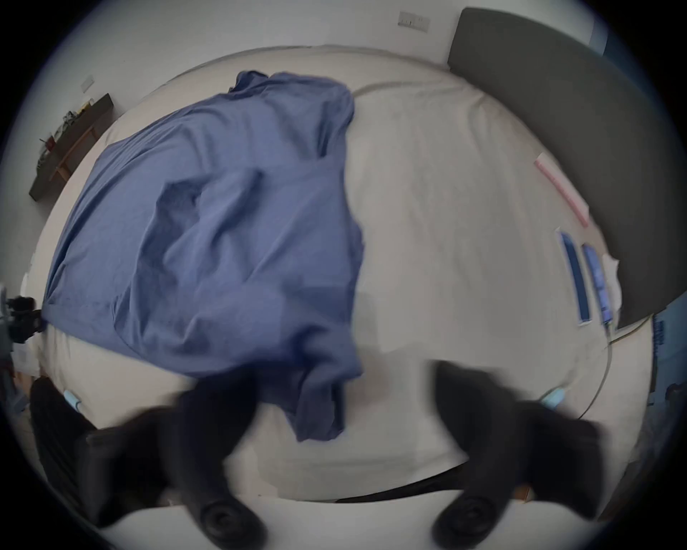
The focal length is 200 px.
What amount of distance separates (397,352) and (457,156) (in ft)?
0.86

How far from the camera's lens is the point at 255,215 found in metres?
0.16

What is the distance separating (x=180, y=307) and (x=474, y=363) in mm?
286

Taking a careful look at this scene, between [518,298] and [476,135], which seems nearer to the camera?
[518,298]

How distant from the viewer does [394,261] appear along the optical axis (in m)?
0.16

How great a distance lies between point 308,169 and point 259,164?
0.06 metres

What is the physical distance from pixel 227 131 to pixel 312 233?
0.22 m

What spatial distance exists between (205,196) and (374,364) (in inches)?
8.37

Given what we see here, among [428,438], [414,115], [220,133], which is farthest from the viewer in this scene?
[414,115]

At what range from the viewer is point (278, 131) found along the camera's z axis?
0.20 m

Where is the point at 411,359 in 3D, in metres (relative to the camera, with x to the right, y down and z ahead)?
(0.048, 0.059, 0.132)

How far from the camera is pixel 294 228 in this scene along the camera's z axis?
0.15 meters

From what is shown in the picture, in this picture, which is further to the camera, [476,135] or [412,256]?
[476,135]

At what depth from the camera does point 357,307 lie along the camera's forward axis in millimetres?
142

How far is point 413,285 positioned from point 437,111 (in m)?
0.36

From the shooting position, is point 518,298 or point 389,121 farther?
point 389,121

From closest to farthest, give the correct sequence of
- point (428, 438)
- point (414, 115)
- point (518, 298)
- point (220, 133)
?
point (428, 438) → point (518, 298) → point (220, 133) → point (414, 115)

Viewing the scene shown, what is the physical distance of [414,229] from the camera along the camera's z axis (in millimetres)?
168

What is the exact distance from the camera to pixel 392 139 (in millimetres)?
214

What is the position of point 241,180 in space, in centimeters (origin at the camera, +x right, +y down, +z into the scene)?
(-9.5, -8.9, 16.2)

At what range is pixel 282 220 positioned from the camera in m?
0.16

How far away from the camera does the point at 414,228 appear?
16.8 cm

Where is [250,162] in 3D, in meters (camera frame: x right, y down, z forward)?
(-0.098, -0.119, 0.180)
